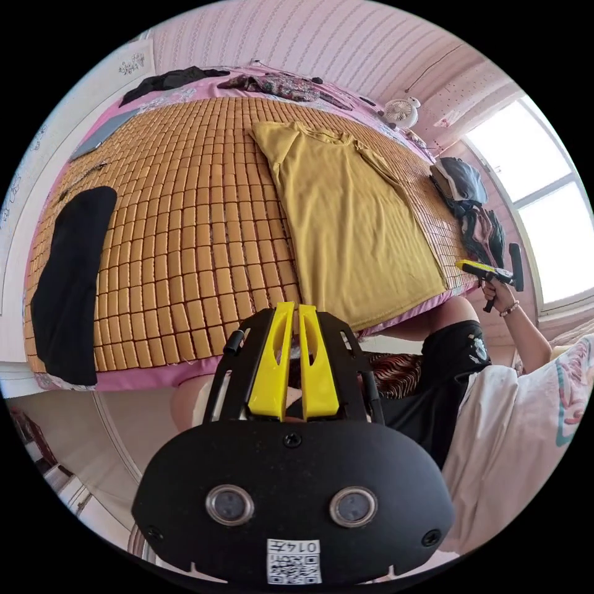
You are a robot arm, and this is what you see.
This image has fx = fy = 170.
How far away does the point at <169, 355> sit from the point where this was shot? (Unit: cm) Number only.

21

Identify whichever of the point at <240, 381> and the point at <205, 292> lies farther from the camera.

point at <205, 292>

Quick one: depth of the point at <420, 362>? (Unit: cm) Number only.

40

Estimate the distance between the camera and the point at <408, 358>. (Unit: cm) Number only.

45

